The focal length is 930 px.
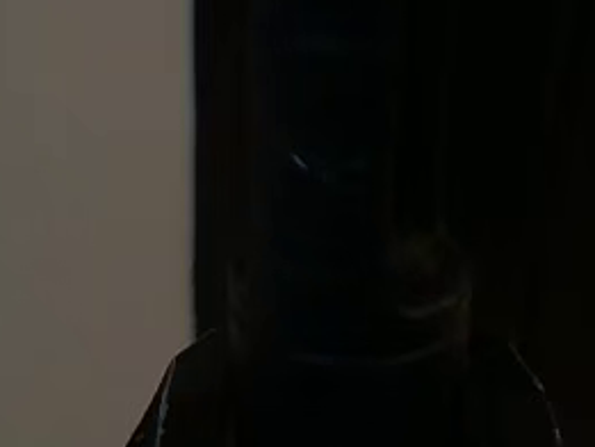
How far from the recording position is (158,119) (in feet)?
1.471

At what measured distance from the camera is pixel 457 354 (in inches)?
3.16

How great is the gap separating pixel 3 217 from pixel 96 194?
50 millimetres

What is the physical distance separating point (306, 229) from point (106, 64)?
0.360m

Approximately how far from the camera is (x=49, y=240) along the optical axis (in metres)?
0.427

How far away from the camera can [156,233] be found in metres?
0.479

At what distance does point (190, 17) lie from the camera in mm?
435

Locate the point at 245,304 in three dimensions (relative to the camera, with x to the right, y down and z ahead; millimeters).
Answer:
(-4, 6, 76)

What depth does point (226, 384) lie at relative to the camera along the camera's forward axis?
0.275 ft

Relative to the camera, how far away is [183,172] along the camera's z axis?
474mm

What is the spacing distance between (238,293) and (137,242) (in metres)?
0.403

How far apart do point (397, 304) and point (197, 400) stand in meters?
0.022

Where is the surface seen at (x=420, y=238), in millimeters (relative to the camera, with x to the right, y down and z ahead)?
(9, 1, 74)

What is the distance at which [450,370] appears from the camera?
80 millimetres

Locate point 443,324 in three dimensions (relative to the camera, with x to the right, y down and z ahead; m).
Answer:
(0.012, 0.008, 0.077)

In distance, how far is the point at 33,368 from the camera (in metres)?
0.451
